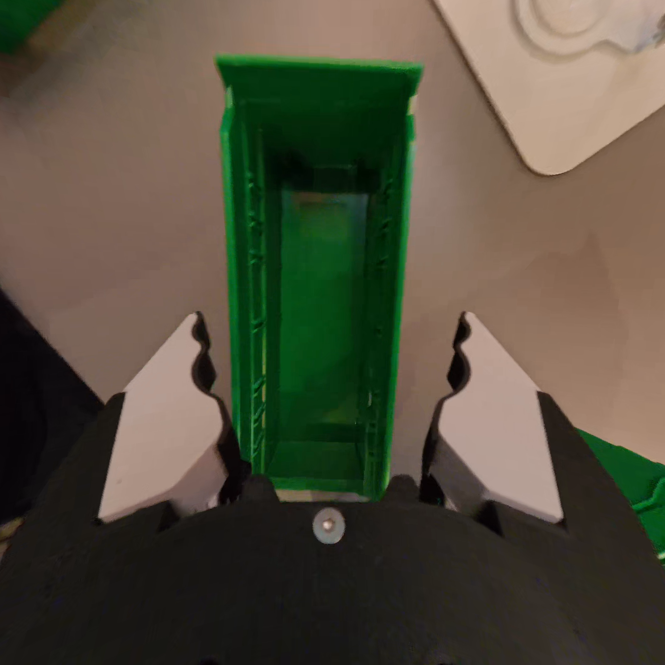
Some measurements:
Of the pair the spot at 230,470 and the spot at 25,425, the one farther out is the spot at 25,425.
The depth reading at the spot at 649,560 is 0.049 m.
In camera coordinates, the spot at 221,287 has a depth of 0.261 m.
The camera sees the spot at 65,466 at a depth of 0.062 m.
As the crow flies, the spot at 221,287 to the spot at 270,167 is 0.113 m.
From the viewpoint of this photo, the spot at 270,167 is 0.208 m away.
